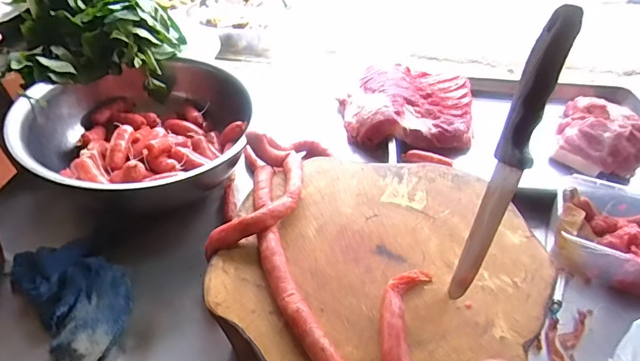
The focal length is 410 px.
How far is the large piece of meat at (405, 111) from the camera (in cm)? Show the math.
Endpoints: (338, 102), (471, 108)
Real size ~ 28.7 cm
Size in pixels = sqrt((471 - 338)**2 + (108 - 102)**2) = 133 px
Depth = focal length * real size / size in pixels = 410 * 28.7 / 133 = 88.5 cm
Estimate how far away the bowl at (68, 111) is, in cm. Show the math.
Endpoints: (10, 155), (253, 109)
Real size ~ 43.1 cm
Size in pixels = sqrt((253 - 10)**2 + (155 - 109)**2) = 247 px
Depth = focal length * real size / size in pixels = 410 * 43.1 / 247 = 71.5 cm
